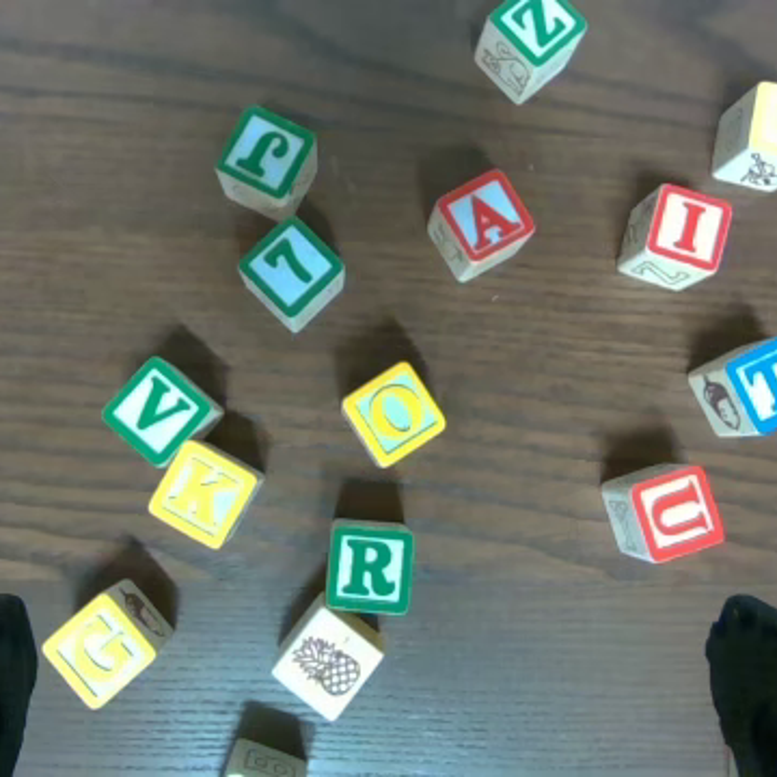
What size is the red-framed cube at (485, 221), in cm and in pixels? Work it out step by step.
Real size ≈ 3.7 cm
Opposite edges: (438, 250), (520, 201)
Apparent size = √((520 − 438)² + (250 − 201)²) = 96 px
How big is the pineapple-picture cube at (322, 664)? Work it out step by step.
Real size ≈ 3.4 cm
Opposite edges: (299, 696), (356, 618)
Apparent size = √((356 − 299)² + (696 − 618)²) = 97 px
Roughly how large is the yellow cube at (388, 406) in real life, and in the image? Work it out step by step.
Real size ≈ 2.9 cm
Opposite edges: (372, 382), (415, 447)
Apparent size = √((415 − 372)² + (447 − 382)²) = 78 px
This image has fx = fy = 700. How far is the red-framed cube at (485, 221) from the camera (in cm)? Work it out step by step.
Depth = focal length × real size ÷ apparent size = 700 × 3.7 ÷ 96 = 27.0 cm
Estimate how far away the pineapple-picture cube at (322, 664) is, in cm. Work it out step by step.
Depth = focal length × real size ÷ apparent size = 700 × 3.4 ÷ 97 = 24.5 cm
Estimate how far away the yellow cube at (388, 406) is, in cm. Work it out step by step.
Depth = focal length × real size ÷ apparent size = 700 × 2.9 ÷ 78 = 26.0 cm
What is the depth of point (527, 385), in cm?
29.3
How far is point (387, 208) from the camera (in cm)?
29.7
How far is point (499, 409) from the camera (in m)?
0.291
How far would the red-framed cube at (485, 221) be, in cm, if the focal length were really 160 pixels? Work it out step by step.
Depth = focal length × real size ÷ apparent size = 160 × 3.7 ÷ 96 = 6.2 cm
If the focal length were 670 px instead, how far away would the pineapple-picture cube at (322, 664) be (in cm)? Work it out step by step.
Depth = focal length × real size ÷ apparent size = 670 × 3.4 ÷ 97 = 23.5 cm
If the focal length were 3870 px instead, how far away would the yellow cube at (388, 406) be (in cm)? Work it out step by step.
Depth = focal length × real size ÷ apparent size = 3870 × 2.9 ÷ 78 = 143.9 cm
